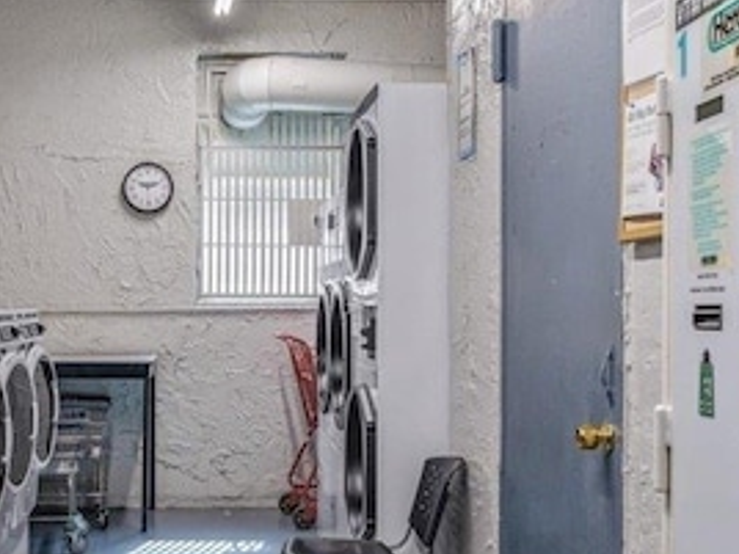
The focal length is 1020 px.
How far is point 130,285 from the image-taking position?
585 centimetres

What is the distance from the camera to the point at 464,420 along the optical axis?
3.23 metres

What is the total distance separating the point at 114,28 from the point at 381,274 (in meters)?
3.27

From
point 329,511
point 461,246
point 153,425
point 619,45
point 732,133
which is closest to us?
point 732,133

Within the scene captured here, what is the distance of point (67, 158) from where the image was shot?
579 cm

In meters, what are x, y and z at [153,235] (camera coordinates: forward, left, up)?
(5.88, 1.27, 0.24)

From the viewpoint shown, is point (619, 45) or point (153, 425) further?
point (153, 425)

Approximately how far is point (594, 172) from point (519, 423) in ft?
2.50

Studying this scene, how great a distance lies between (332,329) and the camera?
13.7 ft

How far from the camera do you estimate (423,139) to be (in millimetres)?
3404

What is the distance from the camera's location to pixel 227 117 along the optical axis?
594 cm

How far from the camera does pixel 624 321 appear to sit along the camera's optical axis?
2060 millimetres

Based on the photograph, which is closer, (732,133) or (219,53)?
(732,133)

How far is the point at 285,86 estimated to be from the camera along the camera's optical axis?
18.5 ft

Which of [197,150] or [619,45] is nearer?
[619,45]

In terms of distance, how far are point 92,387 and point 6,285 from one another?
2.54ft

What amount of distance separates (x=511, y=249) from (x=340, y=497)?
59.9 inches

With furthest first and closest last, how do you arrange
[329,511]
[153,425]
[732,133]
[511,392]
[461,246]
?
1. [153,425]
2. [329,511]
3. [461,246]
4. [511,392]
5. [732,133]

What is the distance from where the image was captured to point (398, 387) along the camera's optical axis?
3.33 m

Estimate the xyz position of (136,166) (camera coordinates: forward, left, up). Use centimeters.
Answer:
(586, 136, 64)

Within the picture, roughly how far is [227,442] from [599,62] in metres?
4.16

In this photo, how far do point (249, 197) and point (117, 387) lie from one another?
4.52 ft

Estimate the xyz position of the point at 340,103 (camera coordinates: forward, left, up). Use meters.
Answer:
(5.76, 0.18, 0.96)
